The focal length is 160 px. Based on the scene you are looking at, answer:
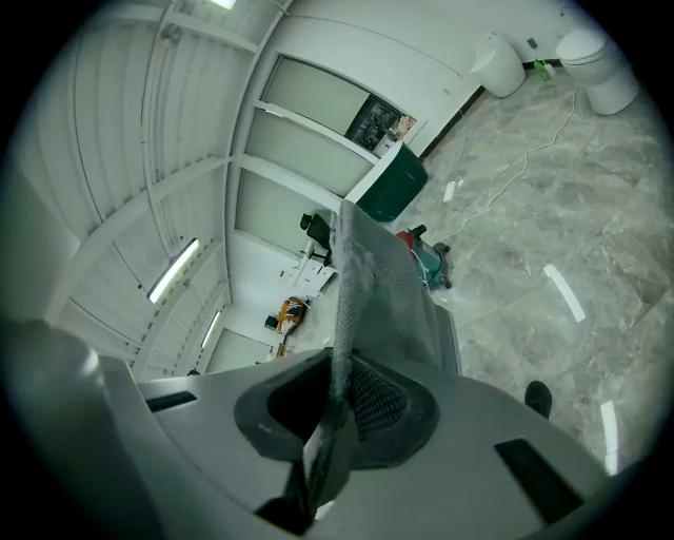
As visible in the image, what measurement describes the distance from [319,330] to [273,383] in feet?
10.398

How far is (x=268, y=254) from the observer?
144.01 inches

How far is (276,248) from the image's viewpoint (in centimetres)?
362.1

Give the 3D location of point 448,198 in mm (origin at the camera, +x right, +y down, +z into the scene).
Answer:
(991, -676, 1207)

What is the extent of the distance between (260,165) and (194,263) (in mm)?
2326

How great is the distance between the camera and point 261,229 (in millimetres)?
3349

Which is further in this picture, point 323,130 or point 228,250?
point 228,250

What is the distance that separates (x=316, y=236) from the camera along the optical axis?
293.4 cm

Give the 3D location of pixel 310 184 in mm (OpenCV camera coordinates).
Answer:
(-498, -1513, 2475)

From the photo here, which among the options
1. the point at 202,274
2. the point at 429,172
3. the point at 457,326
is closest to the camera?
the point at 457,326

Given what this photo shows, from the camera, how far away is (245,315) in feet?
19.076

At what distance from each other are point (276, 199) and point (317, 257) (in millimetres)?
1400

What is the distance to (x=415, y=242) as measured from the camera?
3.006 feet

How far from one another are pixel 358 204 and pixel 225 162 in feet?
7.633

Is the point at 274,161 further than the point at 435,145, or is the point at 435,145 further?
the point at 274,161

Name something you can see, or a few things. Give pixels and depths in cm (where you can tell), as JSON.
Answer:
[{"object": "vacuum cleaner", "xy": [427, 254], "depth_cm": 94.2}, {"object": "dust bag", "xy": [375, 285]}]

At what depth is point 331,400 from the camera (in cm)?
8.8

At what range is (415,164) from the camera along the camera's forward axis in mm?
1512
